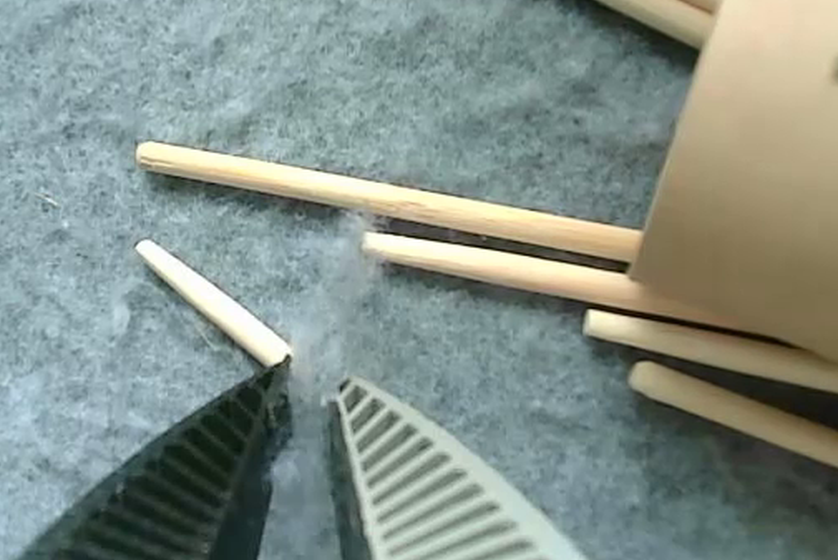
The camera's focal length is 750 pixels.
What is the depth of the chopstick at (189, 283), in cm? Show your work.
Actual size ≈ 3.8 cm
Edges: (138, 242), (284, 361)
Apparent size = sqrt((284 - 138)^2 + (361 - 242)^2) = 188 px
Depth = focal length * actual size / apparent size = 750 * 3.8 / 188 = 15.2 cm
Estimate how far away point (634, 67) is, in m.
0.14
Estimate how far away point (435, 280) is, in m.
0.14
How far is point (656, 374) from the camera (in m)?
0.13
